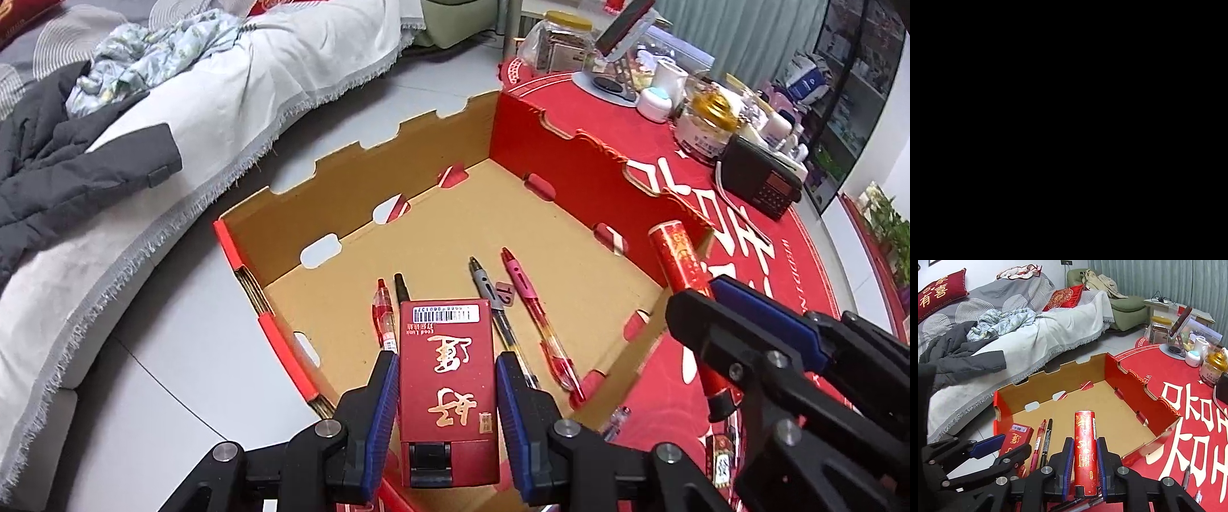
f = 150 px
Looking at the phone stand @ (1177, 335) and the red box @ (1015, 439), the camera sits closer to the red box.
The distance between the lens and the red tube @ (1084, 445) is 4 inches.
When the spot at (1057, 313) and the spot at (1099, 363) are compared by camera distance, the farther is the spot at (1057, 313).
Relative to the camera, the spot at (970, 466) sits at a depth of 26 inches.
The distance between the camera and the spot at (1122, 334) comes out to 72 inches.
The 3D distance between the red box @ (1015, 439) and the phone stand @ (1177, 335) comes to 24 inches.
